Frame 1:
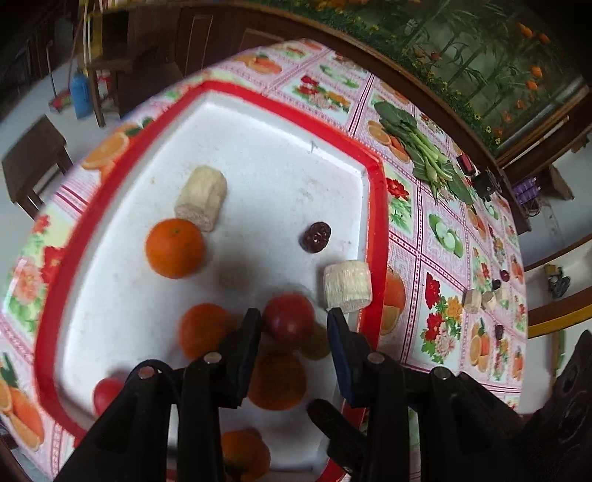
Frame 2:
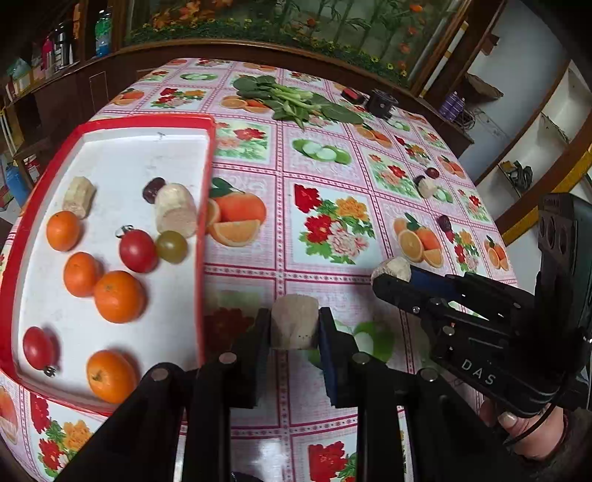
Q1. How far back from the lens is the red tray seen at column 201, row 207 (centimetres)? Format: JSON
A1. {"estimate_cm": 16.1}

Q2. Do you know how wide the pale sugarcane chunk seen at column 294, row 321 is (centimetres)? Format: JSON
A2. {"estimate_cm": 2.3}

